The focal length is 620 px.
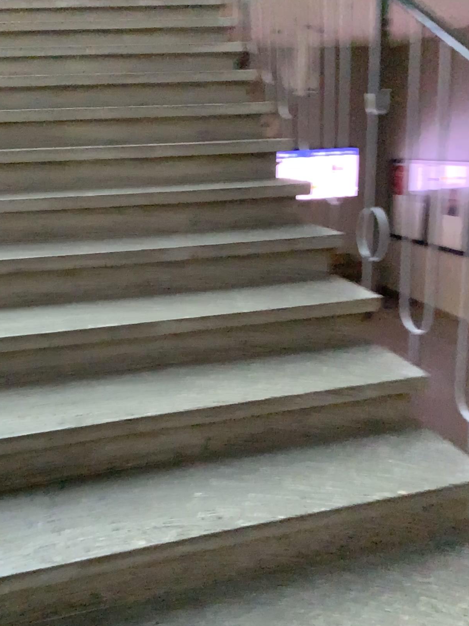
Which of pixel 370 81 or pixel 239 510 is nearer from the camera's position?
pixel 239 510

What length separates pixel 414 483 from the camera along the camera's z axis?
151 centimetres

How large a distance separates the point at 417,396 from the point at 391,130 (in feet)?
2.57

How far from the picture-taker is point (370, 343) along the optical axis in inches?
79.7

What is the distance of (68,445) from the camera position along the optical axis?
5.03 feet

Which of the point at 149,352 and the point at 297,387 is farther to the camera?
the point at 149,352

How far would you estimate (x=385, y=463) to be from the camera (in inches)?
62.6

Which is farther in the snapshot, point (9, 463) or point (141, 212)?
point (141, 212)

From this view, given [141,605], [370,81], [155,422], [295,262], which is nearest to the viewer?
[141,605]

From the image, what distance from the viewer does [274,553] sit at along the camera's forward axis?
1.44m

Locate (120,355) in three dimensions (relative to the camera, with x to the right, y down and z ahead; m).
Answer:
(-0.34, 0.13, 1.83)

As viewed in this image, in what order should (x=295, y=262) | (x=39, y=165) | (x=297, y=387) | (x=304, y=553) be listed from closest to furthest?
(x=304, y=553) → (x=297, y=387) → (x=295, y=262) → (x=39, y=165)

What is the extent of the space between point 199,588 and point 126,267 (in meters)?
1.08

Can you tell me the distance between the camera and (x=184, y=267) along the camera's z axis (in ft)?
6.98

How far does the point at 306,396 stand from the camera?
1.69 metres

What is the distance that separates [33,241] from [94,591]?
1.30m

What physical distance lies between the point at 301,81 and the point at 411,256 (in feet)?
2.94

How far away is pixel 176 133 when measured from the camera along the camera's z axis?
2798mm

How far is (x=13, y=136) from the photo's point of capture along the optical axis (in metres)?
2.61

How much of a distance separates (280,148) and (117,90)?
0.98 metres

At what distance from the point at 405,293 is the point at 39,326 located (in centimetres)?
110

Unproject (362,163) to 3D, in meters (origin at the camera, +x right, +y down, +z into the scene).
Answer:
(0.38, -0.45, 1.87)

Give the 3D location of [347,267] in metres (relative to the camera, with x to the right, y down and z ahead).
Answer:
(0.41, -0.16, 2.24)
